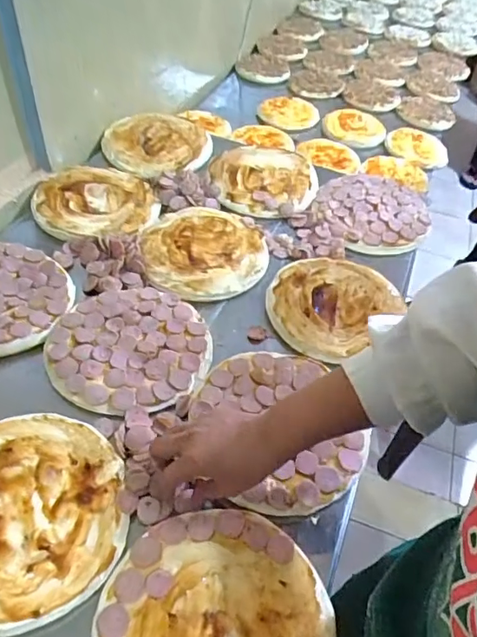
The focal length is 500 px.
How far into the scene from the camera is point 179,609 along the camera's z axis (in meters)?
0.448

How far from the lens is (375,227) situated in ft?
2.792

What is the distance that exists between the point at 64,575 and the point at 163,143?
76.3 centimetres

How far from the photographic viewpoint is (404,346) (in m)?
0.399

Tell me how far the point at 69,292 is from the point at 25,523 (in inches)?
12.64

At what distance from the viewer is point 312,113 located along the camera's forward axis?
1.319 metres

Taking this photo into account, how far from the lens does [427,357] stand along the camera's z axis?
395mm

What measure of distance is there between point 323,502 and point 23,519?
0.295m

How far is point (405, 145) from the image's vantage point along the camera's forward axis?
123.3cm

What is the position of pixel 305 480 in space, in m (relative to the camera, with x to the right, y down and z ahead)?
(0.071, 0.171, 0.532)

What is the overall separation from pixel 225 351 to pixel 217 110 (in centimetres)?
95.1

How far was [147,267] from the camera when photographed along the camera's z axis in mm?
752

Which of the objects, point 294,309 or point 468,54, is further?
point 468,54

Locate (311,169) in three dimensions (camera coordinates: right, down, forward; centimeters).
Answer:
(14.1, -28.6, 96.8)

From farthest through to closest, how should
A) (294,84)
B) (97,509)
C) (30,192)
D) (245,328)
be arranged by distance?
(294,84), (30,192), (245,328), (97,509)

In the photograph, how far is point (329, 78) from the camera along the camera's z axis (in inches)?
58.03

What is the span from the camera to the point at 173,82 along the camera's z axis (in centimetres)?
123.0

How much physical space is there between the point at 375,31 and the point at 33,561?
2053 millimetres

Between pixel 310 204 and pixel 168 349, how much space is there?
426 millimetres

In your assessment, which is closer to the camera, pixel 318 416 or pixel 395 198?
pixel 318 416

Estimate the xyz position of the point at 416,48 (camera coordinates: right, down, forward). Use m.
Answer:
(0.626, -0.949, 1.770)

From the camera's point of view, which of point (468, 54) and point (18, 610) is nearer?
point (18, 610)

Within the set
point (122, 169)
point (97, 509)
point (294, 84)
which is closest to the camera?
point (97, 509)
